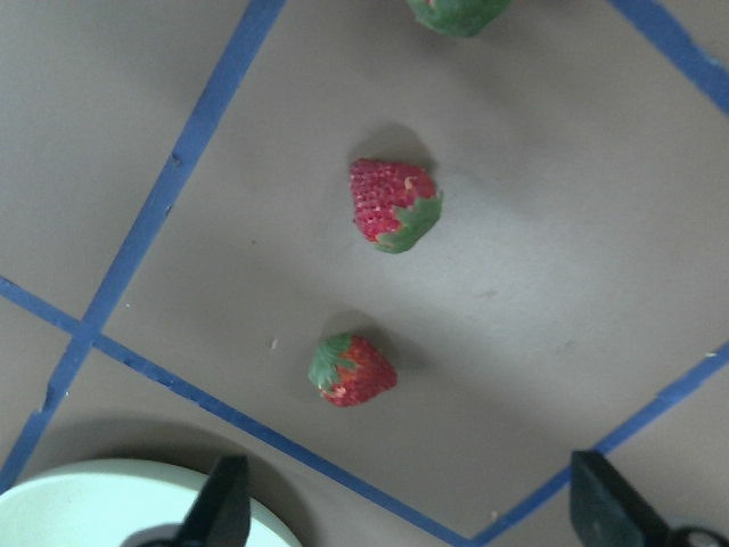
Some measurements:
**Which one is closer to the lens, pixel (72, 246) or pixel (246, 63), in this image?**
pixel (246, 63)

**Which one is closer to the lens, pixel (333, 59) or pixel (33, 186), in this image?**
pixel (333, 59)

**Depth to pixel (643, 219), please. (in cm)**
20.6 centimeters

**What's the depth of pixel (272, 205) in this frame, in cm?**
21.2 centimeters

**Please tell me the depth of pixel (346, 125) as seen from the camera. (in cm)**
19.6 centimeters

